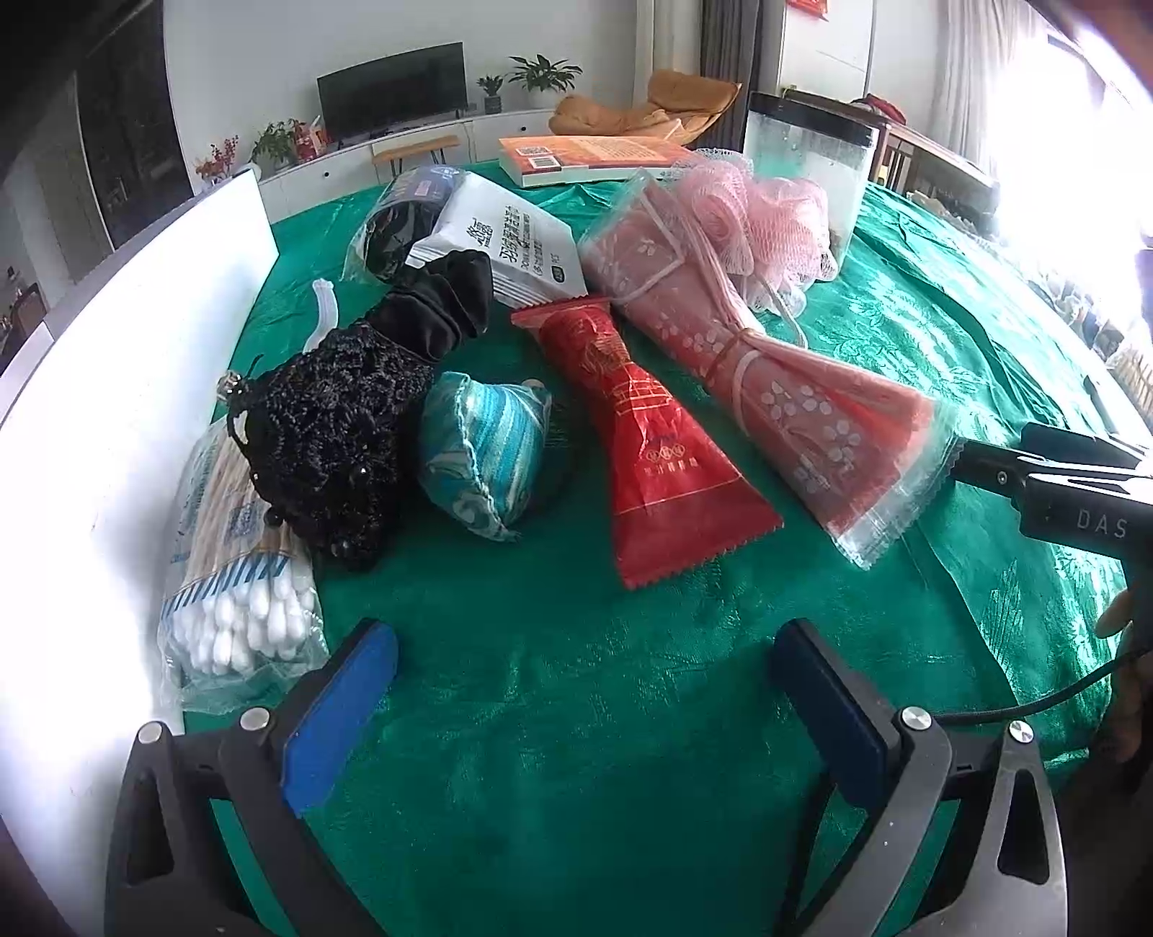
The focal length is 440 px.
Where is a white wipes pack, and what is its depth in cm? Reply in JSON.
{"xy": [512, 246], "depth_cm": 17.2}
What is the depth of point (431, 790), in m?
0.087
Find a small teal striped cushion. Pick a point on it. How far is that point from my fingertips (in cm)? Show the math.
Where the fingertips would meet: pixel (581, 612), depth ≈ 13.1 cm
Small teal striped cushion: pixel (483, 455), depth ≈ 10.8 cm
Forward = object depth - fingertip depth = 10.8 - 13.1 = -2.3 cm
Right of the fingertips ≈ -2.4 cm
Down from the fingertips ≈ -4.5 cm
Distance = sqrt(forward^2 + right^2 + down^2) = sqrt((-2.3)^2 + (-2.4)^2 + (-4.5)^2) = 5.6 cm
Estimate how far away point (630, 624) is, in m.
0.113
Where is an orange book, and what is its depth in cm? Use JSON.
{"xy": [591, 156], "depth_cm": 34.7}
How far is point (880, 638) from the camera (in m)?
0.107
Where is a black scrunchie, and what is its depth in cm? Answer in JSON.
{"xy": [440, 303], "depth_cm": 13.4}
